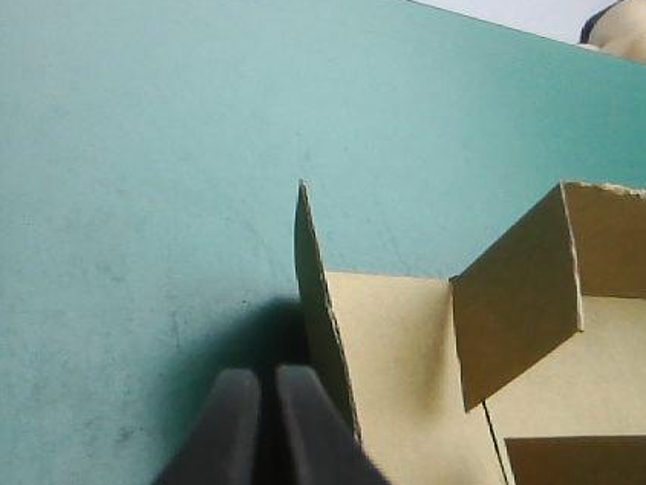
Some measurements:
Find the distance between the point at (418, 87) and the camera.

Along the camera's viewing axis, the point at (418, 87) is 59.6 cm out.

Find the distance between the point at (187, 11) and the camera.

Along the camera's viewing axis, the point at (187, 11) is 50.8 cm out.

Find the distance between the point at (11, 357) and the camera.

Along the camera's viewing axis, the point at (11, 357) is 31.8 cm out.

Find the distance between the point at (551, 141) and the camera.

Along the camera's viewing axis, the point at (551, 141) is 64.8 cm out.

Find the distance between the point at (623, 322) and the camera.

Along the camera's viewing axis, the point at (623, 322) is 49.6 cm out.

